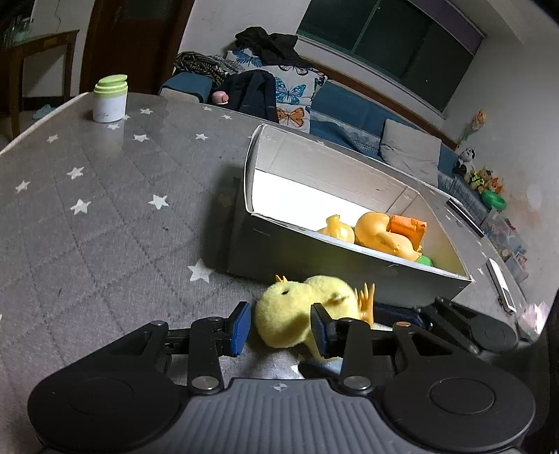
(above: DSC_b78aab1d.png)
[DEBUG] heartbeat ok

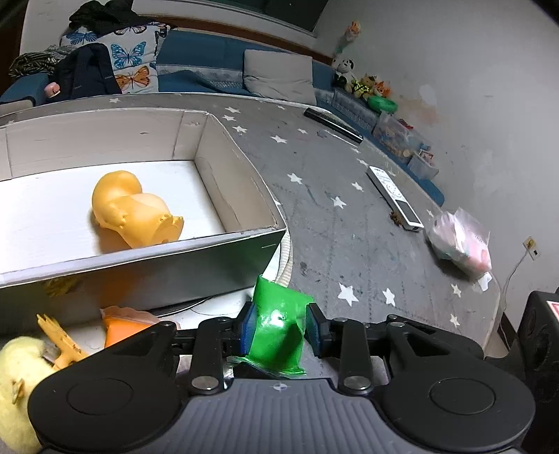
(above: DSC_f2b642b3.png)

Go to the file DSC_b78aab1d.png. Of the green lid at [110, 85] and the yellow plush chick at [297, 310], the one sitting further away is the green lid.
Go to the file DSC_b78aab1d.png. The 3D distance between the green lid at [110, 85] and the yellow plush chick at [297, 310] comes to 17 inches.
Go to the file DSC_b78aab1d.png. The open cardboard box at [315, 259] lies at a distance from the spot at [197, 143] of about 11 inches.
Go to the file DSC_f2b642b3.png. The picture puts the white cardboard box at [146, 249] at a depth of 5 inches.
